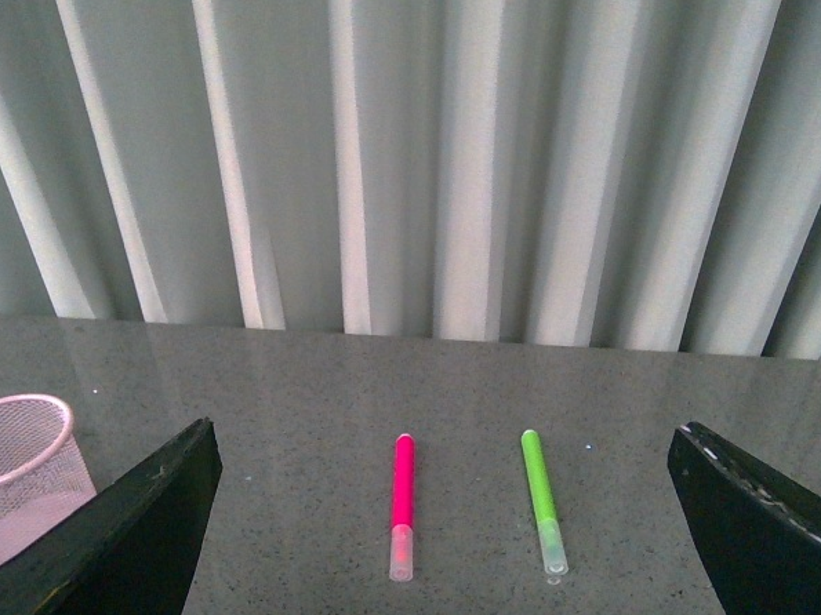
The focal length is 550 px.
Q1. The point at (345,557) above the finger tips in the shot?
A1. No.

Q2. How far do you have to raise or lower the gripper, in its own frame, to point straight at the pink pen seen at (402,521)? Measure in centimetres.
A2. In gripper coordinates, the vertical correction needed to align with the pink pen seen at (402,521) is 26.4 centimetres down.

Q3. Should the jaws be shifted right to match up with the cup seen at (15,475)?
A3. No.

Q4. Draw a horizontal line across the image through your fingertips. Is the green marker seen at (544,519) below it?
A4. Yes.

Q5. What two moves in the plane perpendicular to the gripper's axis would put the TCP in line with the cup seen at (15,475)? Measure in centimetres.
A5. Aligning the claw with the cup seen at (15,475) in gripper coordinates takes 22.5 centimetres to the left and 16.9 centimetres down.

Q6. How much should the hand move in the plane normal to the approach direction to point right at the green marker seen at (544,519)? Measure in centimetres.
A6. Aligning the claw with the green marker seen at (544,519) in the gripper's own frame takes 10.6 centimetres to the right and 26.5 centimetres down.

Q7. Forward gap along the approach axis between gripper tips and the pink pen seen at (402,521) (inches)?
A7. The along-axis distance from the fingertips to the pink pen seen at (402,521) works out to 7.7 inches.

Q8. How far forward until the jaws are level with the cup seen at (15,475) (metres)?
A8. The forward distance from the fingertips along the gripper's pointing direction to the cup seen at (15,475) is 0.150 metres.

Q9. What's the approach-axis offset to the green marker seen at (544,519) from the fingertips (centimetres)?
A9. The approach-axis offset between the TCP and the green marker seen at (544,519) is 20.0 centimetres.

